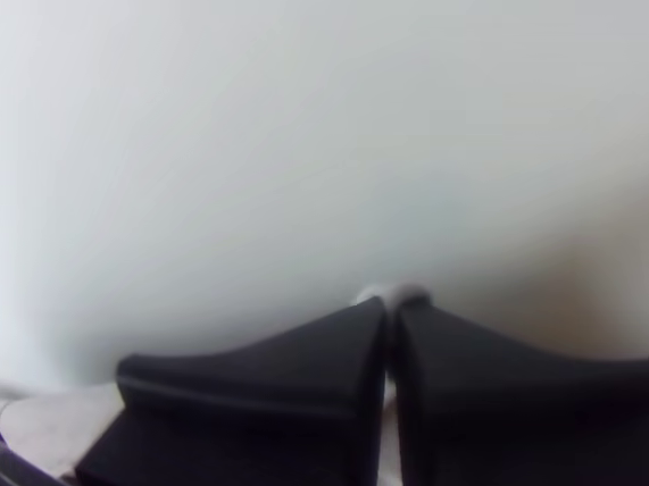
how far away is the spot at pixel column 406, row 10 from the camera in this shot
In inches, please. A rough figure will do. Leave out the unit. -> 5
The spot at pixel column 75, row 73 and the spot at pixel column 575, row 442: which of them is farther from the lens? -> spot at pixel column 75, row 73
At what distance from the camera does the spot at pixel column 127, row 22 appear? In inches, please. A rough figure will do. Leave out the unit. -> 6
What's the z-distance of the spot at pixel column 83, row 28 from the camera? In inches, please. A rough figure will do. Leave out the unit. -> 6
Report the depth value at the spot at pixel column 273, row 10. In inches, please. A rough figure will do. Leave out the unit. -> 5
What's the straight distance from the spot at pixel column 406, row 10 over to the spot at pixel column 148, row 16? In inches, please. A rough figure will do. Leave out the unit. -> 5
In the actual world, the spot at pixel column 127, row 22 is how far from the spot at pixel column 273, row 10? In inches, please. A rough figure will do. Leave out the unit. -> 3
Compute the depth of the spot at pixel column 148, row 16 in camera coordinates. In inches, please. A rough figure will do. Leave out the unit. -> 6
